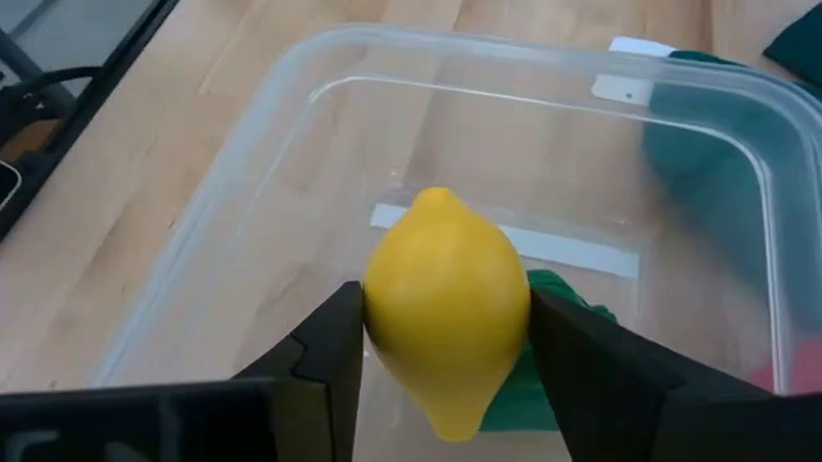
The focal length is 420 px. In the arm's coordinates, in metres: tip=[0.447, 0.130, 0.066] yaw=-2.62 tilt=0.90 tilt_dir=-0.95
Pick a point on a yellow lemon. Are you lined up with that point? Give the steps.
Yellow lemon: at (447, 308)
Spot straight below the gripper: (449, 304)
Gap right in the picture ≈ 0.000 m
Gap up in the picture ≈ -0.008 m
Picture right, in the arm's axes = (cos(yaw), sin(yaw)) = (cos(-2.62), sin(-2.62)) = (-0.867, -0.498)
Picture up, in the arm's axes = (-sin(yaw), cos(yaw)) = (0.498, -0.867)
Move = gap right × picture right + gap up × picture up = 0.000 × (-0.867, -0.498) + (-0.008) × (0.498, -0.867) = (-0.004, 0.007) m
New position = tip + move = (0.447, 0.130) + (-0.004, 0.007) = (0.443, 0.137) m
Distance to move = √((-0.004)² + 0.007²) = 0.008 m
Lined up (within 0.02 m)? 0.008 < 0.02, so yes
